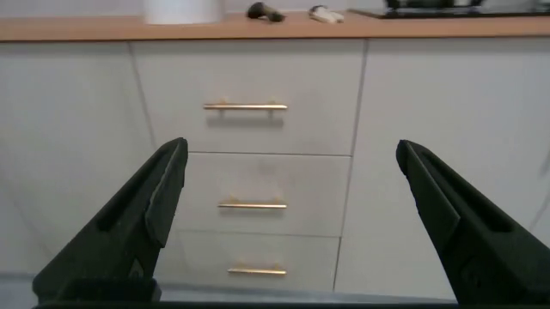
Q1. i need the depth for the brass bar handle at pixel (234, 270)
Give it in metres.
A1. Looks like 0.761 metres.

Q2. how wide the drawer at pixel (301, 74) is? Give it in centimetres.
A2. About 20.7 centimetres.

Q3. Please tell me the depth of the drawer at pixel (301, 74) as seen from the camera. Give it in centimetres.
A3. It's 46.4 centimetres away.

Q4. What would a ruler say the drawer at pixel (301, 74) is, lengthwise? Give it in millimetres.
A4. Somewhere around 380 millimetres.

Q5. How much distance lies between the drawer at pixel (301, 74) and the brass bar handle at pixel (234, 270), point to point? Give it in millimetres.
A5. Looks like 561 millimetres.

